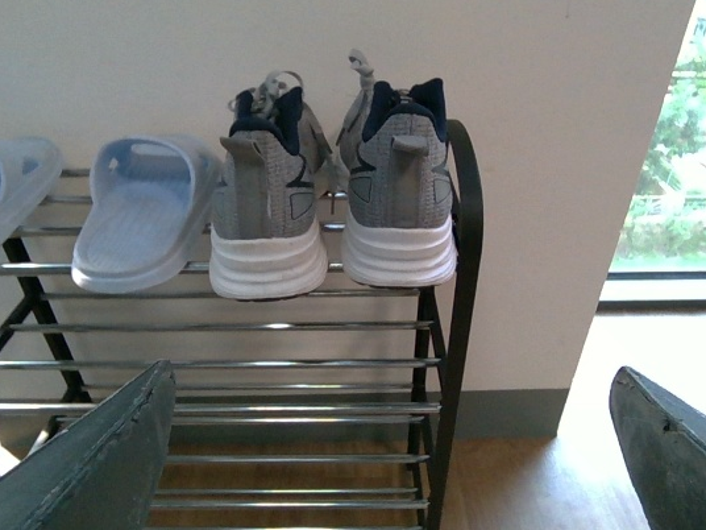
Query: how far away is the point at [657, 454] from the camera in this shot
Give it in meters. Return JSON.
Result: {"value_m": 0.085}
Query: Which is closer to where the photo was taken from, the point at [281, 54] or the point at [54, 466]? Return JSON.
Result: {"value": "point at [54, 466]"}
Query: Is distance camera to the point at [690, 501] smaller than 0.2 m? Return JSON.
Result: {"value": true}
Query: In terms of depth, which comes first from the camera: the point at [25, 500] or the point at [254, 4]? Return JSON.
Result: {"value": "point at [25, 500]"}
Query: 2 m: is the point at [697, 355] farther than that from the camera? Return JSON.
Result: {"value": false}
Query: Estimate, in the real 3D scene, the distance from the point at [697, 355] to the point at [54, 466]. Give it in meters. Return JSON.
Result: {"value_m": 1.324}
